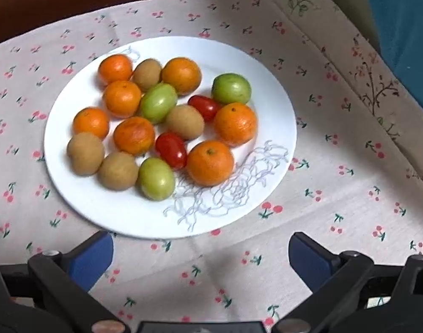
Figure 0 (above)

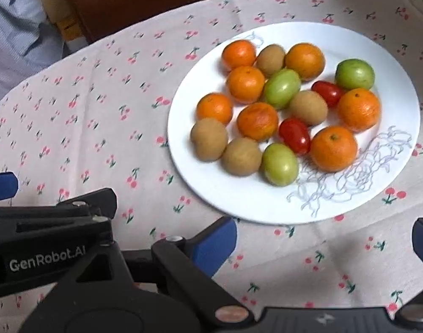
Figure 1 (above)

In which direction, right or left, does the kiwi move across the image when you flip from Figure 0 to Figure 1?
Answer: right
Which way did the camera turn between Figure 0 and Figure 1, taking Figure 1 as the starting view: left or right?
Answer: right
